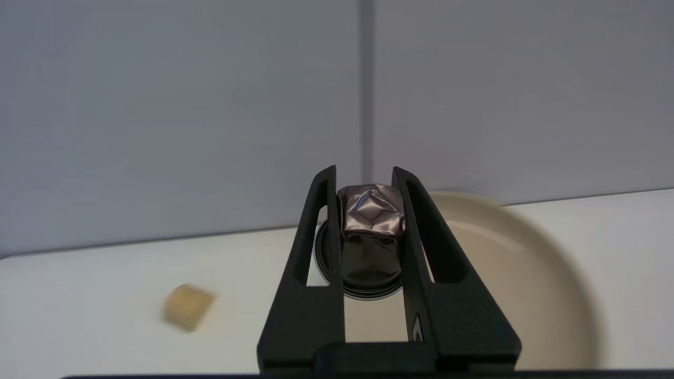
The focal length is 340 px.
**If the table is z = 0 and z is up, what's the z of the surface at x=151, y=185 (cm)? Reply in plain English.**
The surface at x=151, y=185 is 8.2 cm above the table.

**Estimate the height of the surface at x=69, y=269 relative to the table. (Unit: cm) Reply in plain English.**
The surface at x=69, y=269 is 0.0 cm above the table.

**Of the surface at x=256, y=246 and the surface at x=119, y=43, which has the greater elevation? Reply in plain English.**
Of the surface at x=256, y=246 and the surface at x=119, y=43, the surface at x=119, y=43 is higher.

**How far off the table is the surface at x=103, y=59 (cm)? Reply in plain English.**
The surface at x=103, y=59 is 20.0 cm above the table.

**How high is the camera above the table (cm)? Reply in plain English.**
The camera is 29.7 cm above the table.

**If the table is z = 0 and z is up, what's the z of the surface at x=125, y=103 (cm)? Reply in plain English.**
Relative to the table, the height of the surface at x=125, y=103 is 16.6 cm.

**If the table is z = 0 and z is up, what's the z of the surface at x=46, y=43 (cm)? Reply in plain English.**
Relative to the table, the height of the surface at x=46, y=43 is 21.3 cm.

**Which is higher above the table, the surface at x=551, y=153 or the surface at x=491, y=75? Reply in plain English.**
The one that's higher is the surface at x=491, y=75.

